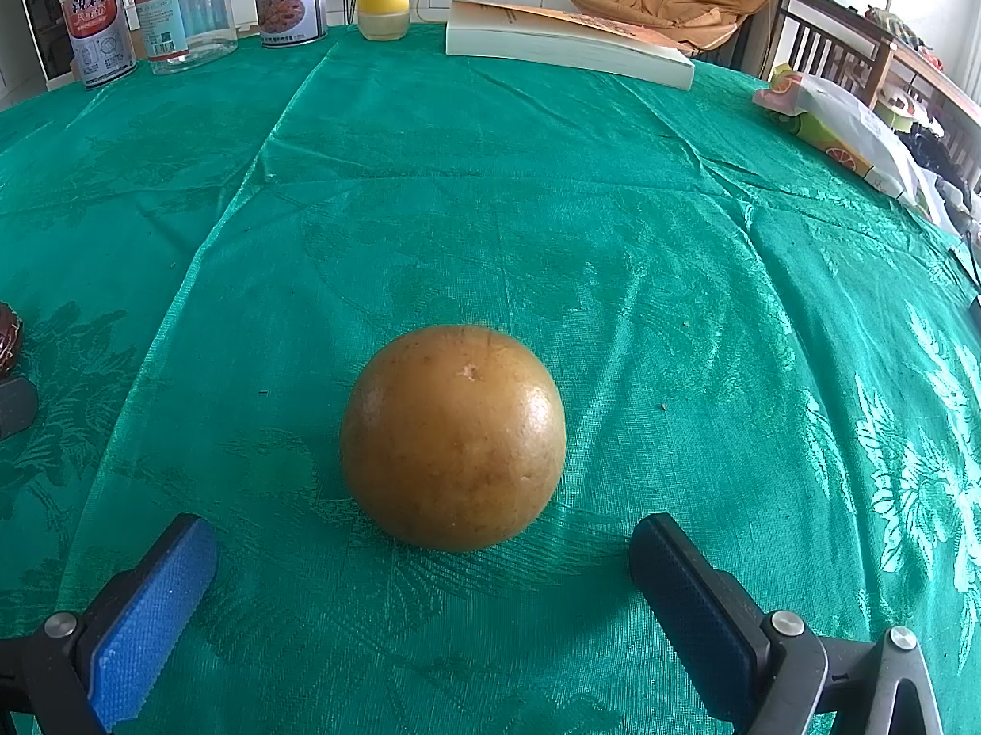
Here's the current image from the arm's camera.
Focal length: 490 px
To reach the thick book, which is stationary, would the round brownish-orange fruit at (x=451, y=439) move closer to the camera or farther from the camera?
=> farther
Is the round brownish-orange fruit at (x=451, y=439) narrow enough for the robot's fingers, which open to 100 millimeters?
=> yes
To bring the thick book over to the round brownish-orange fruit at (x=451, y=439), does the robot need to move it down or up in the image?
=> down
